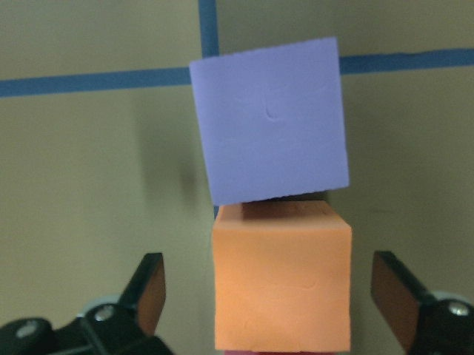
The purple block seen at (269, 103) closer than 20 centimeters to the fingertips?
Yes
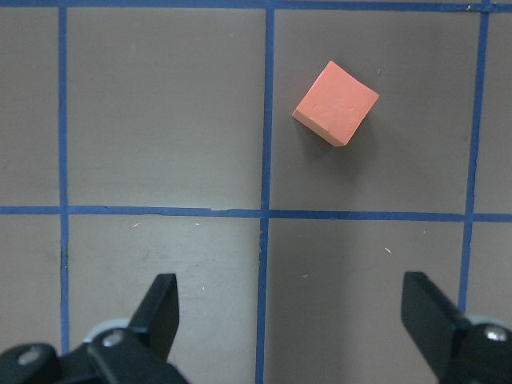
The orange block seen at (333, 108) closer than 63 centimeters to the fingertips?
Yes
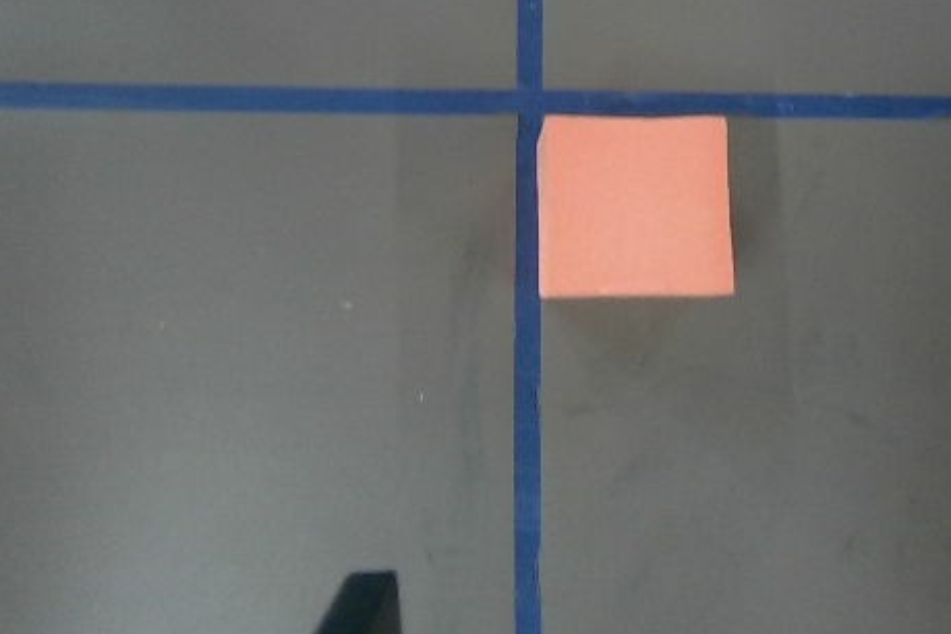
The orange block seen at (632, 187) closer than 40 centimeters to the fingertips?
Yes
